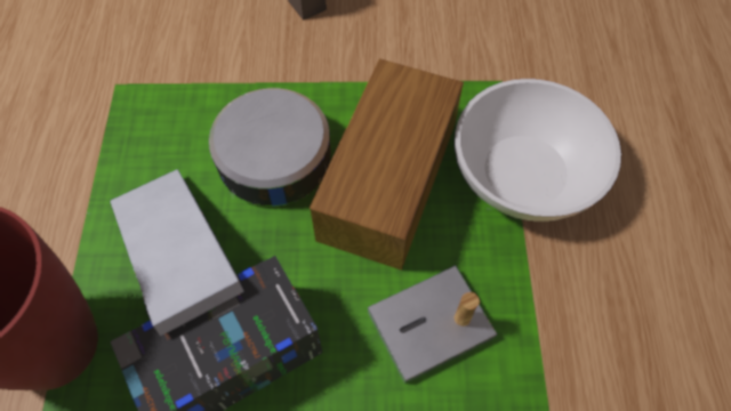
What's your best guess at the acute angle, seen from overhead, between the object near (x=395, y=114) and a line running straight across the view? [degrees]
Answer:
70
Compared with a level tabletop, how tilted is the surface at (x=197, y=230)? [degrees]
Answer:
25
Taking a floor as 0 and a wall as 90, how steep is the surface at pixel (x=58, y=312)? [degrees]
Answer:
86
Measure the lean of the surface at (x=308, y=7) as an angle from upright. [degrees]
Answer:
0
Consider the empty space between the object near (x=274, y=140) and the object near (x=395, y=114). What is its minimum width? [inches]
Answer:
0.5
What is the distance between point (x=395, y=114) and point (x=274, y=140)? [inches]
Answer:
3.4
